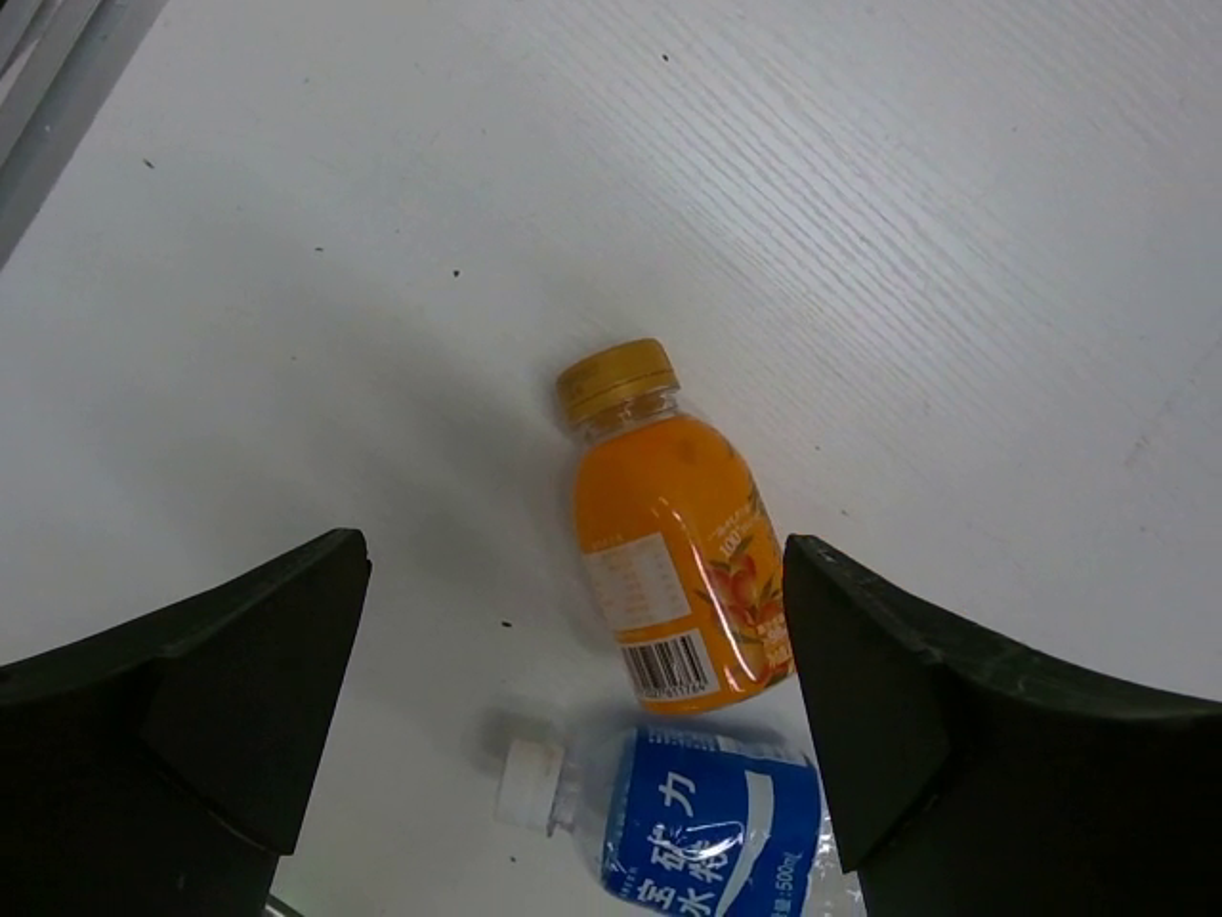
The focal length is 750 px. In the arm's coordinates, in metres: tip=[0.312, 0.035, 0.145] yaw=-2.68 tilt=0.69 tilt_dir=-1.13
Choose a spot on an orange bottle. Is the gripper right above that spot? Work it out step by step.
Orange bottle: at (678, 554)
Where the gripper would land: (578, 458)
Error right in the image ≈ 0.030 m
Error up in the image ≈ -0.024 m
Image right, in the arm's axes = (cos(yaw), sin(yaw)) = (cos(-2.68), sin(-2.68)) = (-0.895, -0.445)
Image up, in the arm's axes = (-sin(yaw), cos(yaw)) = (0.445, -0.895)
Move = error right * image right + error up * image up = 0.030 * (-0.895, -0.445) + (-0.024) * (0.445, -0.895) = (-0.038, 0.008) m
New position = tip + move = (0.312, 0.035) + (-0.038, 0.008) = (0.274, 0.043) m
Distance to move = sqrt((-0.038)^2 + 0.008^2) = 0.039 m
Lined up (within 0.02 m)? 0.039 >= 0.02, so no
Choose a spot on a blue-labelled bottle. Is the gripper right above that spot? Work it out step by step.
Blue-labelled bottle: at (716, 831)
Where the gripper would land: (578, 458)
Error right in the image ≈ 0.048 m
Error up in the image ≈ -0.126 m
Image right, in the arm's axes = (cos(yaw), sin(yaw)) = (cos(-2.68), sin(-2.68)) = (-0.895, -0.445)
Image up, in the arm's axes = (-sin(yaw), cos(yaw)) = (0.445, -0.895)
Move = error right * image right + error up * image up = 0.048 * (-0.895, -0.445) + (-0.126) * (0.445, -0.895) = (-0.099, 0.091) m
New position = tip + move = (0.312, 0.035) + (-0.099, 0.091) = (0.213, 0.126) m
Distance to move = sqrt((-0.099)^2 + 0.091^2) = 0.134 m
Lined up (within 0.02 m)? 0.134 >= 0.02, so no
